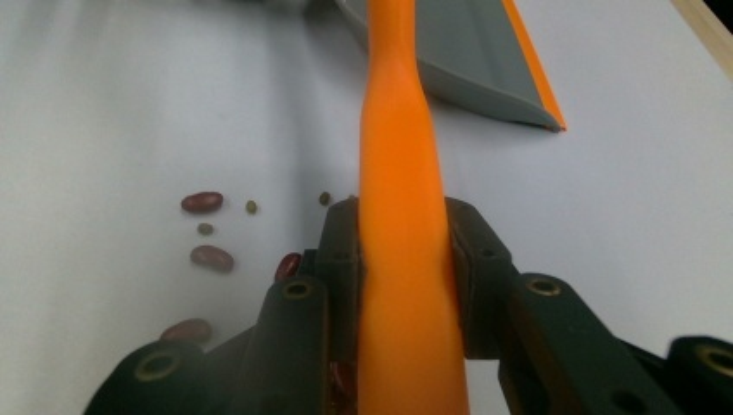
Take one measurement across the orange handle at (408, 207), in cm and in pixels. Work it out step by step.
Actual span ≈ 2.1 cm
Edges: (358, 207), (445, 207)
Span in pixels = 445 - 358 = 87 px
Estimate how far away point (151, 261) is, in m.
0.143
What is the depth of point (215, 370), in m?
0.061
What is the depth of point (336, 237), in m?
0.085
